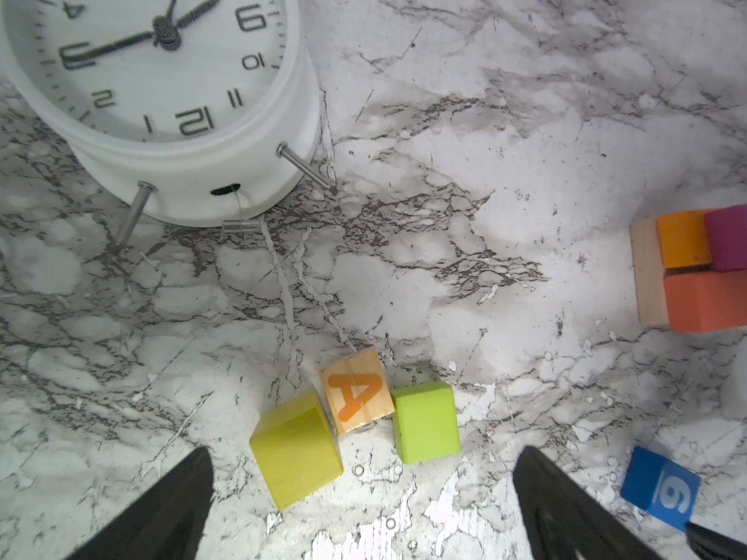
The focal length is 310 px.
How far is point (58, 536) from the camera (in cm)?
13.8
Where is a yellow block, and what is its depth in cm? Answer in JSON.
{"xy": [680, 226], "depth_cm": 17.3}
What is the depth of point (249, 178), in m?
0.133
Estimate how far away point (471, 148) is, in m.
0.184
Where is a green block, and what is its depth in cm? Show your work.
Pixel: (425, 418)
Opposite edges: (393, 427), (456, 417)
Span in pixels = √((456 - 393)² + (427 - 417)²) = 64 px
Real span ≈ 3.2 cm
Depth = focal length × real span / span in pixels = 310 × 3.2 / 64 = 15.5 cm
